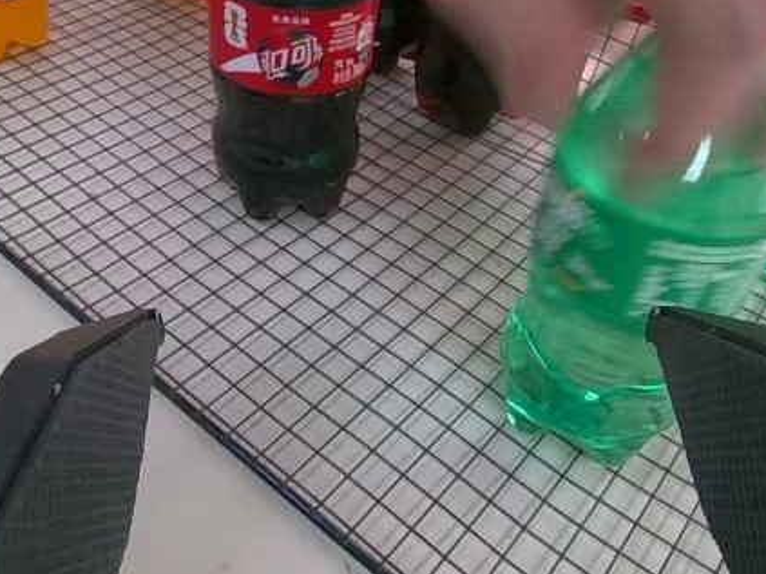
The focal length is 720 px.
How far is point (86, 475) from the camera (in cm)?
7.3
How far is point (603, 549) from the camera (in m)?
0.218
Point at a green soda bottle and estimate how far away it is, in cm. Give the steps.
Position in the image: (620, 248)
Endpoints: (541, 209), (760, 273)
Apparent size = √((760 - 541)² + (273 - 209)²) = 228 px
Real size ≈ 5.4 cm
Distance = focal length · real size / apparent size = 720 · 5.4 / 228 = 17.1 cm
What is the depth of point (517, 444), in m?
0.242
